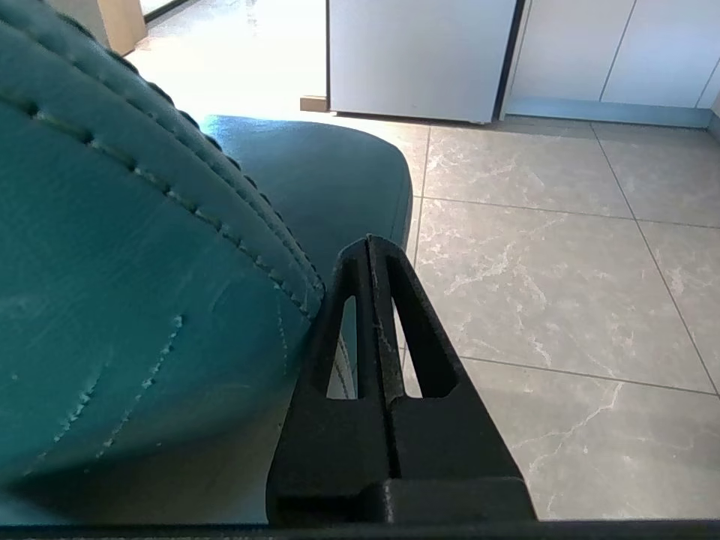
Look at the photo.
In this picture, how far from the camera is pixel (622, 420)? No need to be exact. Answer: 0.9 m
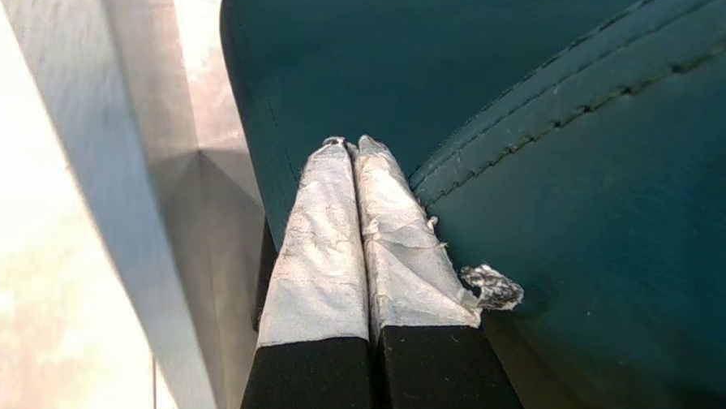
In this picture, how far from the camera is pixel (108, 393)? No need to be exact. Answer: 0.7 m
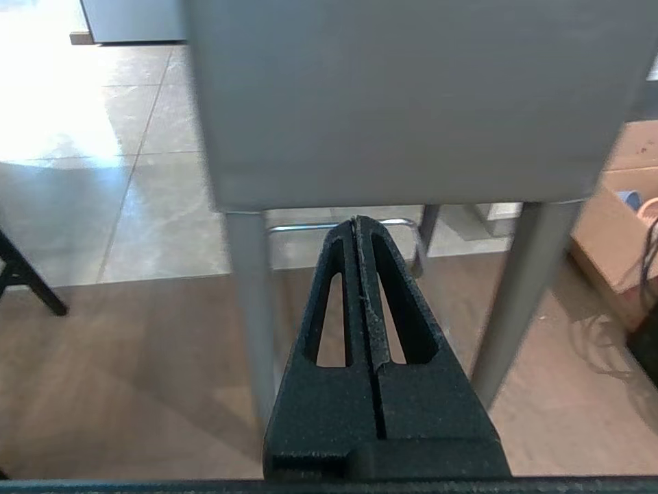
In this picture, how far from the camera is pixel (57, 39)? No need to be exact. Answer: 2.3 m
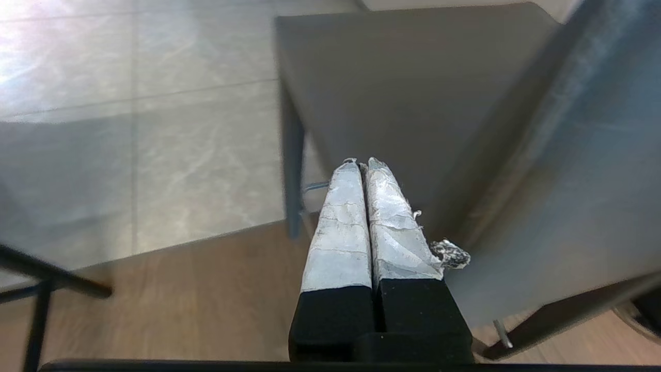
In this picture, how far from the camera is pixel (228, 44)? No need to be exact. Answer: 1.4 m
